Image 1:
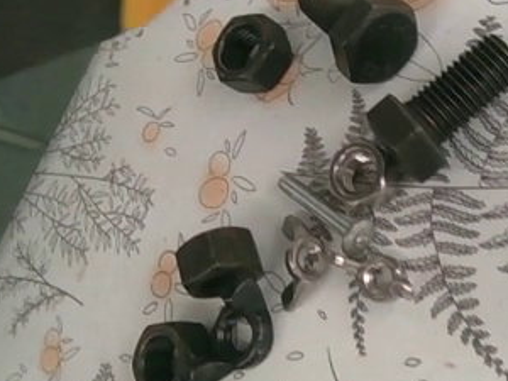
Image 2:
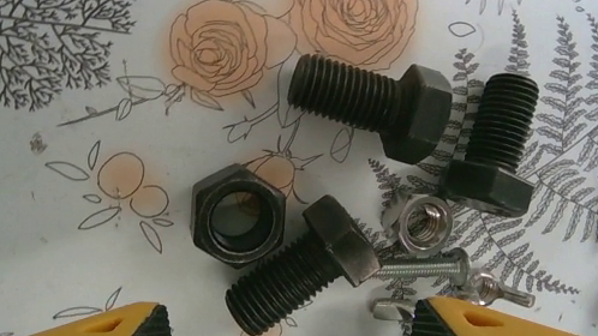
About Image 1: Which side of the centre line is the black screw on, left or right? right
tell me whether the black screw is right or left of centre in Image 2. right
